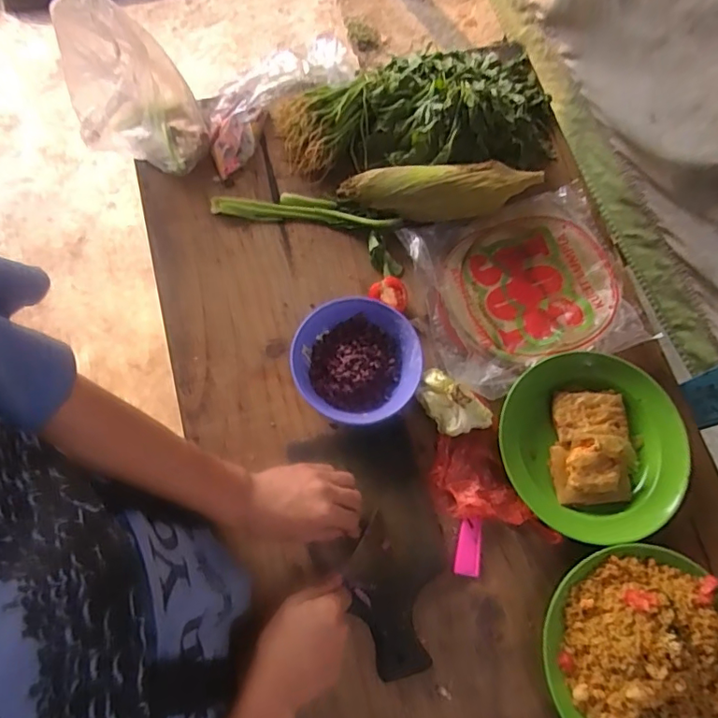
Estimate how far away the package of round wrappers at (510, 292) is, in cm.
67.5
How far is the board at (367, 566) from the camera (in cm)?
58.9
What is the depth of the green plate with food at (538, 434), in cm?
62.4
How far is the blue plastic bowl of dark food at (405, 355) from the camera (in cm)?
62.9
